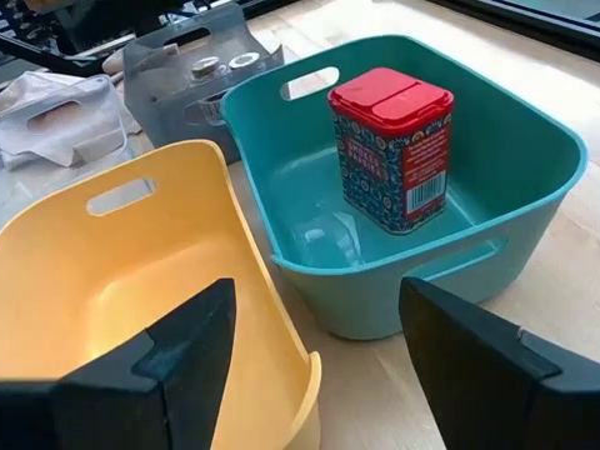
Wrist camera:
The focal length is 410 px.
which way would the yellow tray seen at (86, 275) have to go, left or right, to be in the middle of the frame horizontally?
right
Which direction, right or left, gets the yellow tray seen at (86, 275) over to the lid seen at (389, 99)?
right
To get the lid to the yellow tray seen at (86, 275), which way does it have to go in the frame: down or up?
down
